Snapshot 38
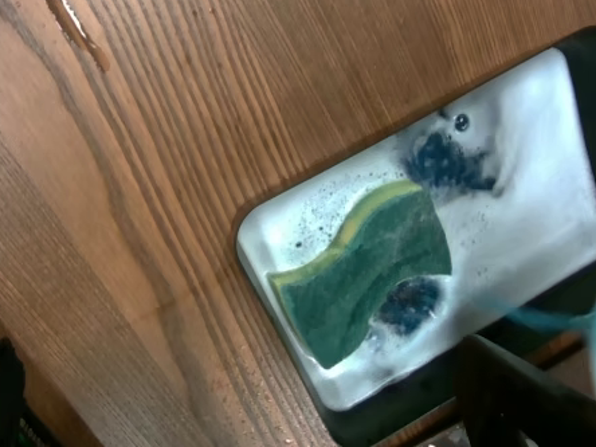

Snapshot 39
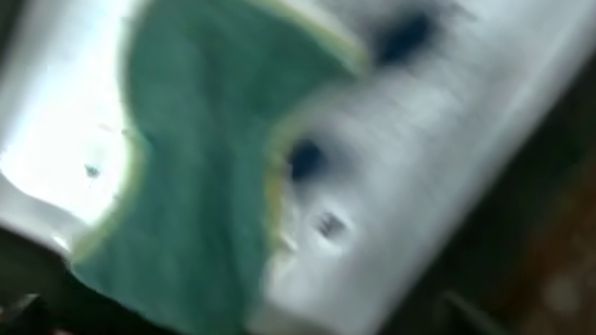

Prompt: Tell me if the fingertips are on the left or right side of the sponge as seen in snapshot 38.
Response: Left.

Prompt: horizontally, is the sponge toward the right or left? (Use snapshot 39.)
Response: Left.

